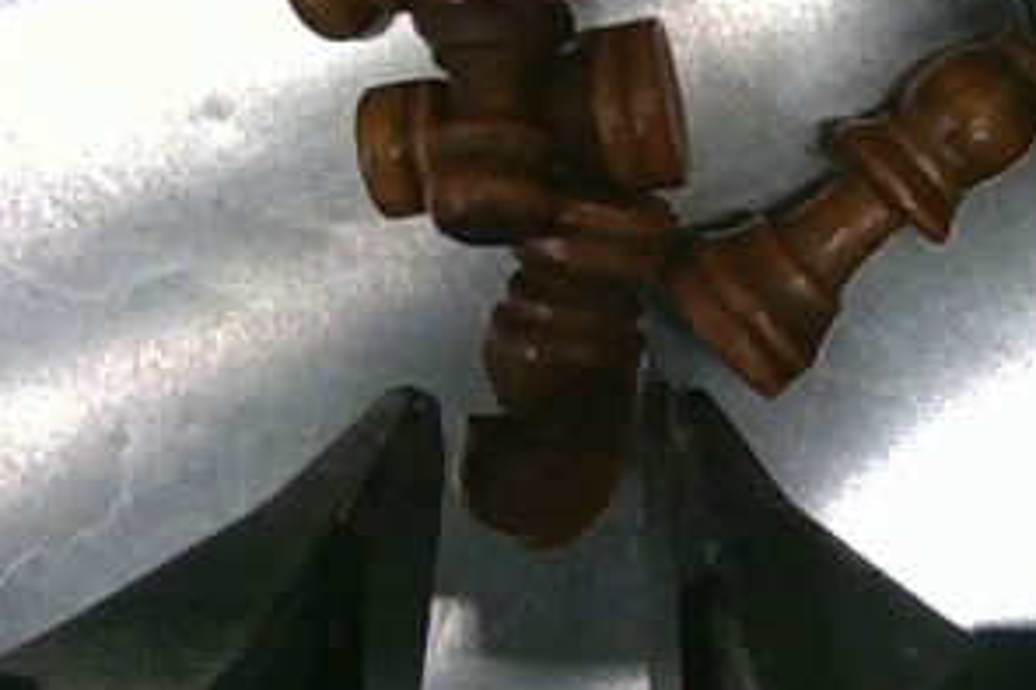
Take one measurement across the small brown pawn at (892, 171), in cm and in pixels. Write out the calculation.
Actual size ≈ 4.3 cm
Opposite edges: (712, 343), (1031, 39)
Size in the image = √((1031 - 712)² + (343 - 39)²) = 441 px
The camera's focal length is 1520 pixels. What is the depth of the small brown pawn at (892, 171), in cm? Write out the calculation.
Depth = focal length · actual size / size in the image = 1520 · 4.3 / 441 = 14.8 cm
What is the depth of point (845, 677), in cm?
7.7
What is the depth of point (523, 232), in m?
0.147
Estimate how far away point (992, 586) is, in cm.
16.6
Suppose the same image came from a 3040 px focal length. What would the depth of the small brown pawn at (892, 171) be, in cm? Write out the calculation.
Depth = focal length · actual size / size in the image = 3040 · 4.3 / 441 = 29.6 cm
